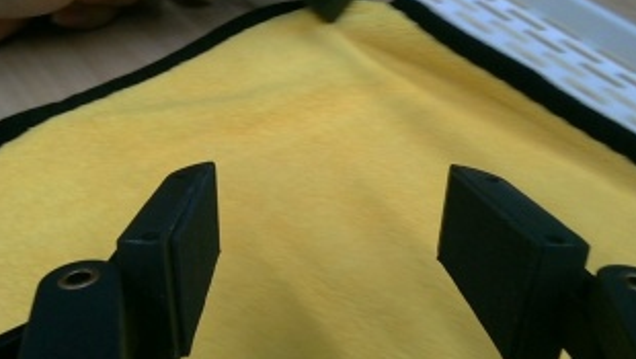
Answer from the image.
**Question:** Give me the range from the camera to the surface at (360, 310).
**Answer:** About 5.9 inches.

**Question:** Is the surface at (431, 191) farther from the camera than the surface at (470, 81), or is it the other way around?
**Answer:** The surface at (470, 81).

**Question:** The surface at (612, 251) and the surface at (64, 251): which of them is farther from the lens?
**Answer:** The surface at (612, 251).

